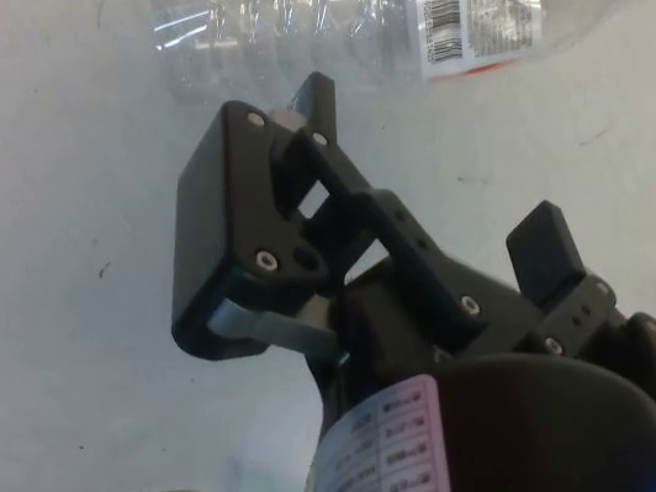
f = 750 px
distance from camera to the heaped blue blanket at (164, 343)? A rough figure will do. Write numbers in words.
heaped blue blanket not visible
